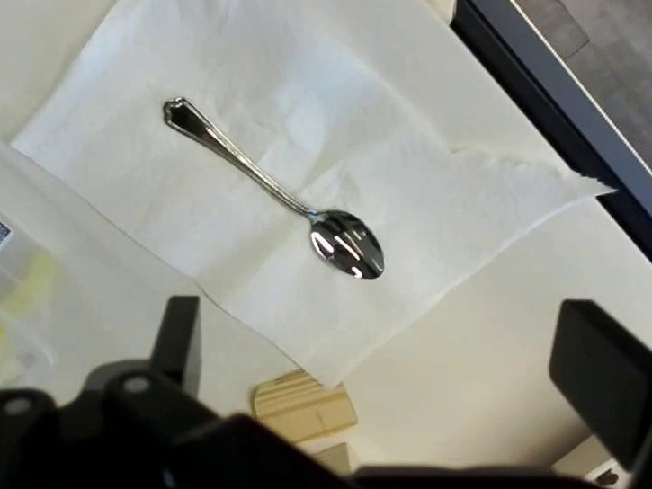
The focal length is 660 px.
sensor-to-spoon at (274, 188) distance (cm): 41.1
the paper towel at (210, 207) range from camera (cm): 41.3
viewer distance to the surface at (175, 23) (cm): 36.1
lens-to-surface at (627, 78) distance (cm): 135.4
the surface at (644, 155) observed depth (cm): 143.0
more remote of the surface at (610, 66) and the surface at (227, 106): surface at (610, 66)
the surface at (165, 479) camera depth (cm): 9.7
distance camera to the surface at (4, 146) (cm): 38.4
